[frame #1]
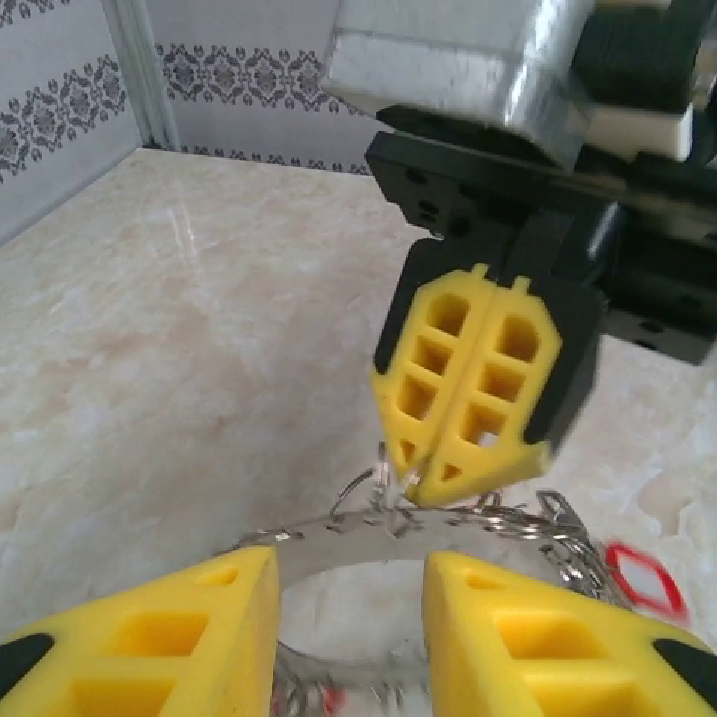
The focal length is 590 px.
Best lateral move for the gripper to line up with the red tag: right.
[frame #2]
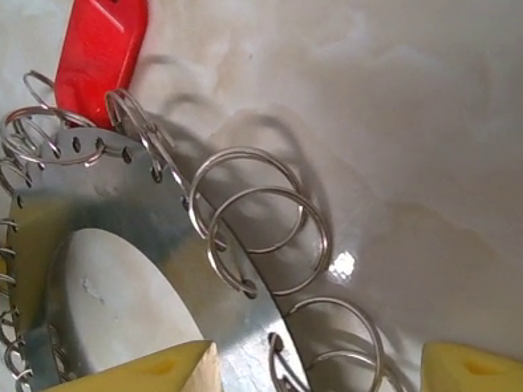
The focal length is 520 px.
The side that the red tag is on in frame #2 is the left.
